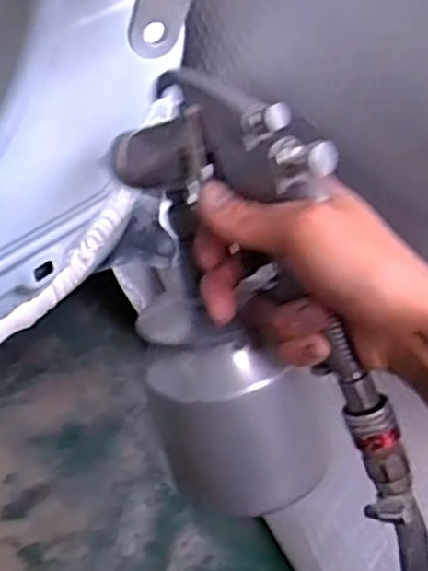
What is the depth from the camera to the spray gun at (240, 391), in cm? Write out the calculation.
Opposite edges: (182, 67), (285, 506)
True span across the view ≈ 25.8 cm
Span in pixels = √((285 − 182)² + (506 − 67)²) = 451 px
Focal length ≈ 730 px
Depth = focal length × true span / span in pixels = 730 × 25.8 / 451 = 41.8 cm
